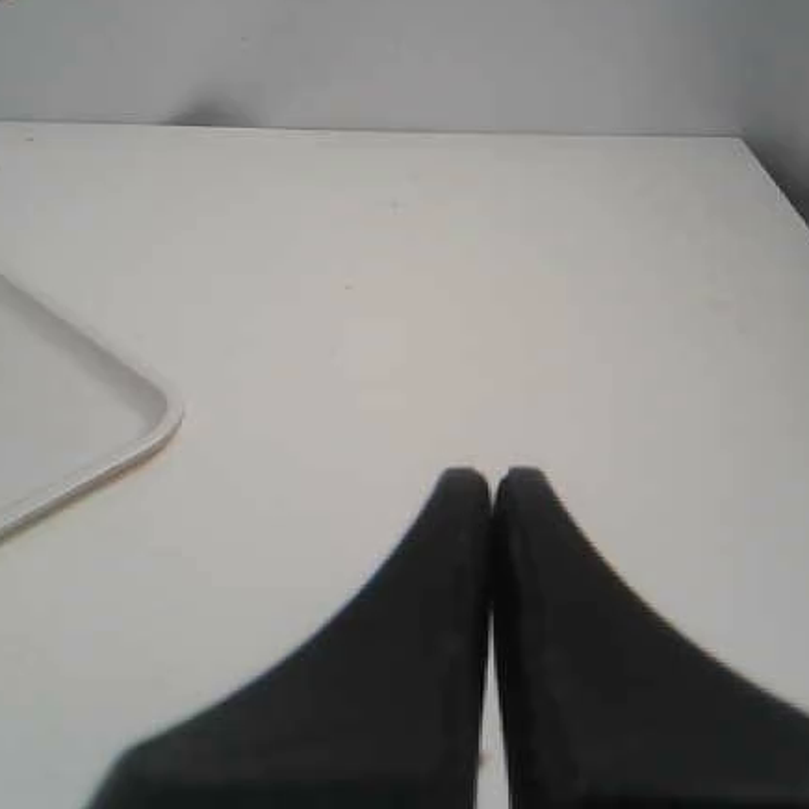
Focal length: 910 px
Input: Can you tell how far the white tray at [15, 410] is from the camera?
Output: About 0.417m.
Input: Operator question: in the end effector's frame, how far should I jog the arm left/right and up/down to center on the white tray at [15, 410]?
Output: 0.207m to the left / 0.107m down.
